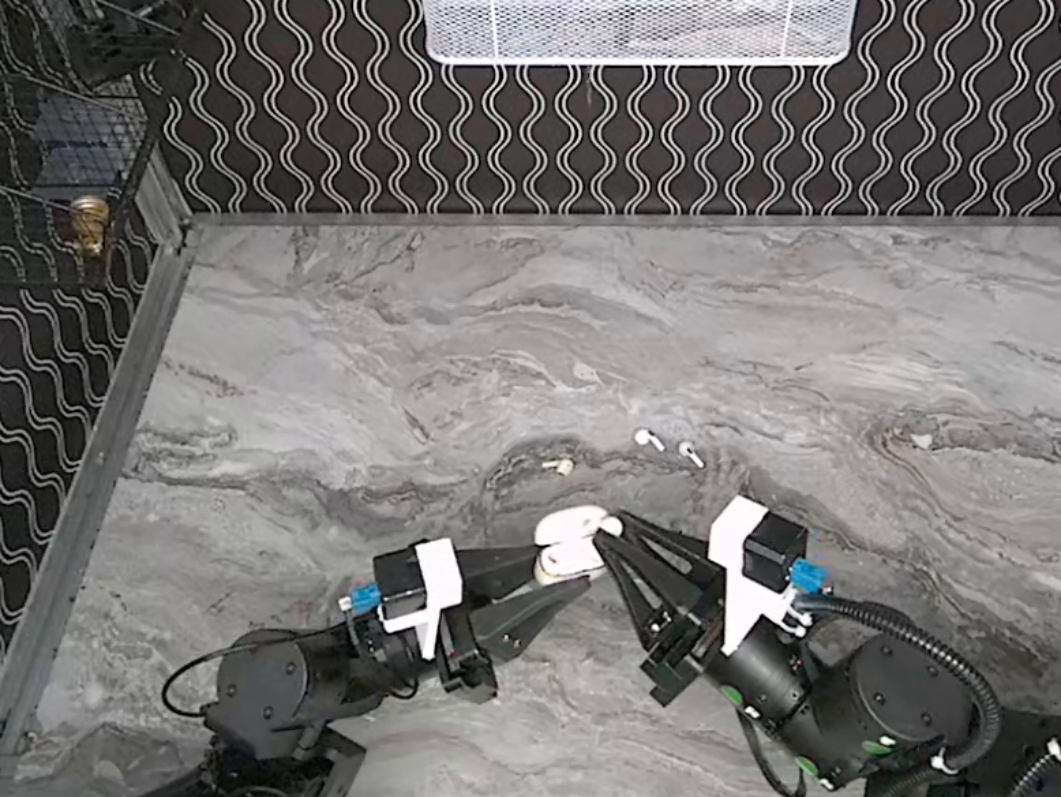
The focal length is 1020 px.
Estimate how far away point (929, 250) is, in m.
1.211
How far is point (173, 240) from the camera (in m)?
1.254
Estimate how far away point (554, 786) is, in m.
0.833
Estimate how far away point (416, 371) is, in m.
1.090
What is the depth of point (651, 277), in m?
1.179
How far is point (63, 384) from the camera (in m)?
1.033
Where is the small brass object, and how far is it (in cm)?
(89, 209), 83.6 cm
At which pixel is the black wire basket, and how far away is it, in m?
(37, 119), 0.927 m
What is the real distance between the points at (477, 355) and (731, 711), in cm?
57.5
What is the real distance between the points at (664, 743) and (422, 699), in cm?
21.1
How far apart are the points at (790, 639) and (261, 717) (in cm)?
30.8
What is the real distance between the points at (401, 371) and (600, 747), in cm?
44.5
